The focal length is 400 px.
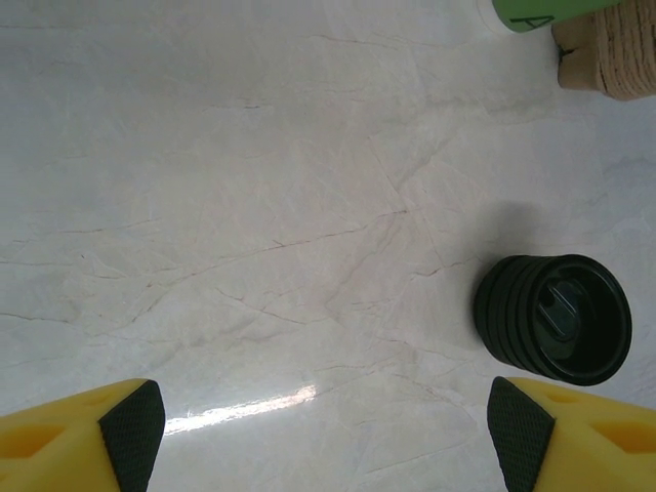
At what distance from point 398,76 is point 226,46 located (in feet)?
0.390

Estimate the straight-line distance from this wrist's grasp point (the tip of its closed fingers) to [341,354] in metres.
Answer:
0.176

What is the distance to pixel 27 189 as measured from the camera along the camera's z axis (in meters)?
0.175

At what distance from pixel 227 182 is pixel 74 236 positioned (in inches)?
3.06

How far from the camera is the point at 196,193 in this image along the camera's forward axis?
0.212m

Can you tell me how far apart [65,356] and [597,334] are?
34.6cm

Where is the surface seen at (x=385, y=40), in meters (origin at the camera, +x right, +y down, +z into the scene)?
(0.042, -0.137, 0.265)

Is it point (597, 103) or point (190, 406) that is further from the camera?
point (597, 103)

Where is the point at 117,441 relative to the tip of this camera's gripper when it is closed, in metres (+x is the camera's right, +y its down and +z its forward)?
(-0.039, 0.001, -0.018)

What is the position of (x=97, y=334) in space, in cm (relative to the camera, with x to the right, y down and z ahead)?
(-10.8, 4.2, 19.3)

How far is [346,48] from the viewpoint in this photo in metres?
0.251

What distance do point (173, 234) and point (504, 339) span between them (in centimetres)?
23.7

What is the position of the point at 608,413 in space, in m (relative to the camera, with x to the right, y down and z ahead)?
(0.050, 0.029, 0.070)

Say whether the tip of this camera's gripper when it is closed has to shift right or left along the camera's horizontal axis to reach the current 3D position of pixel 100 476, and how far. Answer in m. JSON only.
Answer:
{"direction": "left", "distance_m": 0.039}

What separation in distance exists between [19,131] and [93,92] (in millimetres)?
35

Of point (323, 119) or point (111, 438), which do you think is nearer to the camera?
point (111, 438)

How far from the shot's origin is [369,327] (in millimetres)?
275

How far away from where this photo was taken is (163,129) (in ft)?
0.661

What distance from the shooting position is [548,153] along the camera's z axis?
36.3 centimetres

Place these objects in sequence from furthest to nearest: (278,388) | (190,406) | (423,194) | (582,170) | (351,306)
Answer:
(582,170) > (423,194) > (351,306) > (278,388) > (190,406)

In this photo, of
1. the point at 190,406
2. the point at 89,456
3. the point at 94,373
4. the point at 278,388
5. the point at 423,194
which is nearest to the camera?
the point at 89,456

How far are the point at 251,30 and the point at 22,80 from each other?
113 mm

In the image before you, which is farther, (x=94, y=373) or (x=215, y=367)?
(x=215, y=367)

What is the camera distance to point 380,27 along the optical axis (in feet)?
0.862

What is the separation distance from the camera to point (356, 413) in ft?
0.898

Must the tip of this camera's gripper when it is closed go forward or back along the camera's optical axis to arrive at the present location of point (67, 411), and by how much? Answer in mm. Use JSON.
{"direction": "back", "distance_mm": 20}

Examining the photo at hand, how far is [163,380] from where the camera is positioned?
0.687 ft
